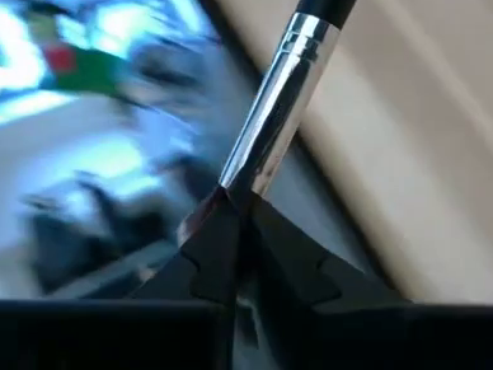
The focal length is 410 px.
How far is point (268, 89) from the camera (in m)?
0.10
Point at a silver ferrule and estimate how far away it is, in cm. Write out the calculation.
Pixel: (309, 37)
Endpoints: (240, 192), (318, 20)
Apparent size = sqrt((318 - 240)^2 + (192 - 20)^2) = 189 px
True size: about 4.3 cm
Distance from the camera = focal length * true size / apparent size = 410 * 4.3 / 189 = 9.3 cm
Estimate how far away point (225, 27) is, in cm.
42.5
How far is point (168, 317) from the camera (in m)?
0.03
